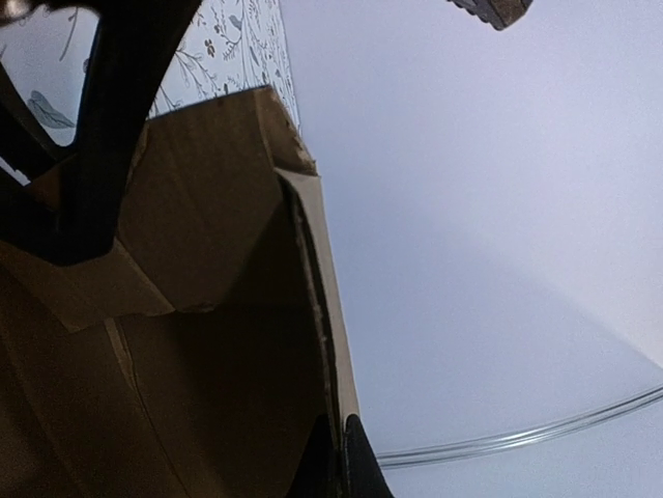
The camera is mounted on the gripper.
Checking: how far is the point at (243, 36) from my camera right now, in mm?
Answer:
approx. 320 millimeters
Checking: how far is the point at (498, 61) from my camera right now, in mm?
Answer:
approx. 505 millimeters
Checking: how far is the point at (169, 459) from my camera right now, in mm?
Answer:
approx. 119 millimeters
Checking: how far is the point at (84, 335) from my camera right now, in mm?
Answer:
approx. 96 millimeters
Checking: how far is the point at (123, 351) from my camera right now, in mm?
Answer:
approx. 114 millimeters
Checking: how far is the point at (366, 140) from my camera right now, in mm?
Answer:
approx. 564 millimeters
